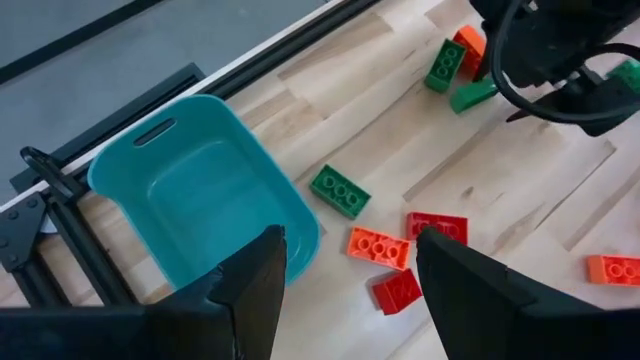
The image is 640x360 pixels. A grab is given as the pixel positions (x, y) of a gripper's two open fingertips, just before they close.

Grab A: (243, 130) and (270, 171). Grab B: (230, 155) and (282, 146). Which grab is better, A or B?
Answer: B

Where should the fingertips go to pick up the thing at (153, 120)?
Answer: [[245, 176], [285, 146]]

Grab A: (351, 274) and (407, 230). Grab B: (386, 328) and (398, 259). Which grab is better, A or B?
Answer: A

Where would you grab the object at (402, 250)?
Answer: [[355, 289], [420, 250]]

